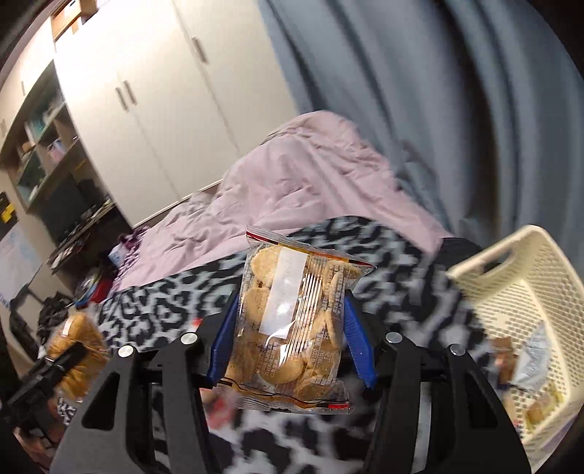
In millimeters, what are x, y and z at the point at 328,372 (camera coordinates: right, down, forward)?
(20, 68, 99)

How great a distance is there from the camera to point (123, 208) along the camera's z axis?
3.937 feet

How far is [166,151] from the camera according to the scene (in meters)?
1.065

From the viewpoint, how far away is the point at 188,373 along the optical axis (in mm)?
55

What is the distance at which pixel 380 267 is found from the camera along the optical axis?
235 mm

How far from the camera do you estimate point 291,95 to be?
101.2cm

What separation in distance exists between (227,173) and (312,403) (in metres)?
0.983

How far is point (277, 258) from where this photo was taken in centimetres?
11.9

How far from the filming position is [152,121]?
94.5 cm

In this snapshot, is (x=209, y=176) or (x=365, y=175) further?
(x=209, y=176)

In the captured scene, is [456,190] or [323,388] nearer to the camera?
[323,388]

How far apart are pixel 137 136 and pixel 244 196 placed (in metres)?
0.843

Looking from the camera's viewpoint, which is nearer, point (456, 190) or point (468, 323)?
point (468, 323)

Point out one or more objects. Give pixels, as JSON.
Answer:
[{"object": "cream plastic basket", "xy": [511, 255]}]

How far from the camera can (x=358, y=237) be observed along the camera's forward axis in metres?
0.283

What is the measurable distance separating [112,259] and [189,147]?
3.208 feet

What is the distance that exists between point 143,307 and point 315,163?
2.160 ft

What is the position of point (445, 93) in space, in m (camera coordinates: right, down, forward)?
(0.222, -0.207, 0.210)
